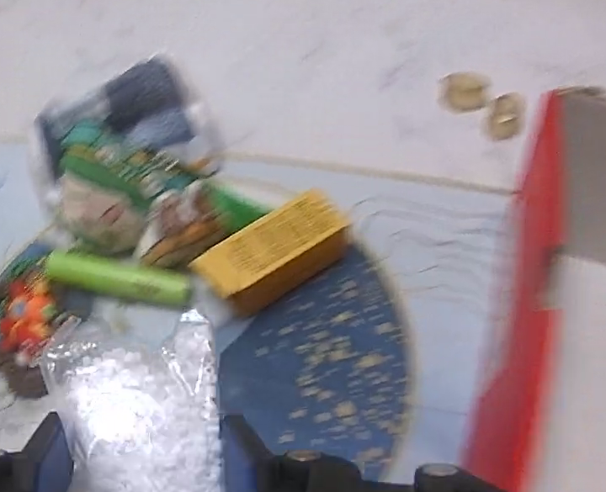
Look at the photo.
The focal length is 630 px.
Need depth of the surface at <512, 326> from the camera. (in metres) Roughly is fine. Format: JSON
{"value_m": 0.26}
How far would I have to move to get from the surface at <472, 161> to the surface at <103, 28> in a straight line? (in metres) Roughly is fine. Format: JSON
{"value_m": 0.32}
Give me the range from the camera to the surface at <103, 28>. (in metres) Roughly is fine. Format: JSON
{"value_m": 0.50}
